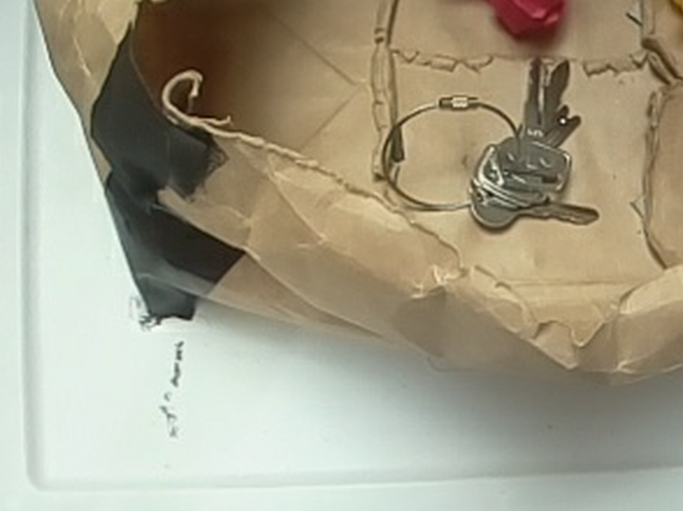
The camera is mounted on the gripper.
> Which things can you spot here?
I can see a brown paper container, silver keys on a wire ring, part of a red object, a bit of something yellow, a black patch and a white surface.
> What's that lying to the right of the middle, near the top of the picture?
It's a bunch of silver keys on a wire ring.
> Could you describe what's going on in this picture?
A crumpled brown paper container with torn edges sits on a white surface with a raised rim. Inside it is a bunch of silver keys on a wire ring, with part of a bright red object near the top. A black patch covers part of the container's left side.
> Of the point at (289, 8) and the point at (268, 156), which is a longer way from the camera?
point at (289, 8)
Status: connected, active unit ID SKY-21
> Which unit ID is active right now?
The active unit ID is SKY-21.
